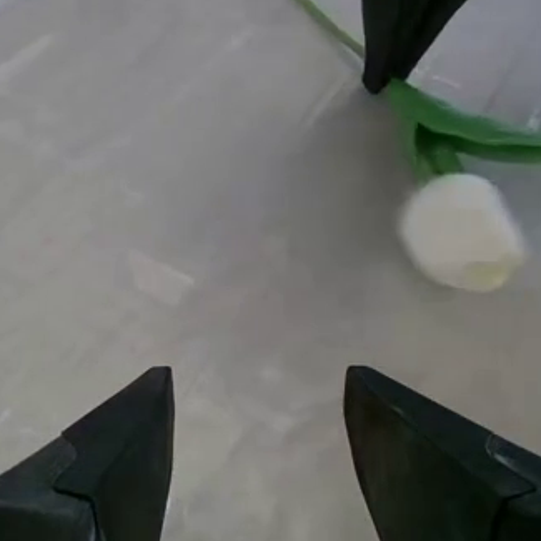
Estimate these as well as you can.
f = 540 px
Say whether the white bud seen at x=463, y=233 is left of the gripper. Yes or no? No
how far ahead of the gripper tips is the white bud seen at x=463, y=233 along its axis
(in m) 0.098
